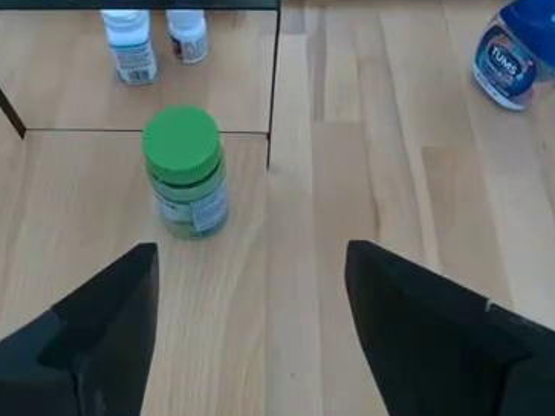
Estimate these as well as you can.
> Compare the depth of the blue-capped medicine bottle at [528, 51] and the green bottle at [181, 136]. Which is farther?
The blue-capped medicine bottle
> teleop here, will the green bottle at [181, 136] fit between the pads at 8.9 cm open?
Yes
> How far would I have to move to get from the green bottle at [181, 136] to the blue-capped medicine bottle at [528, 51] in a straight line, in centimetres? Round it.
30 cm
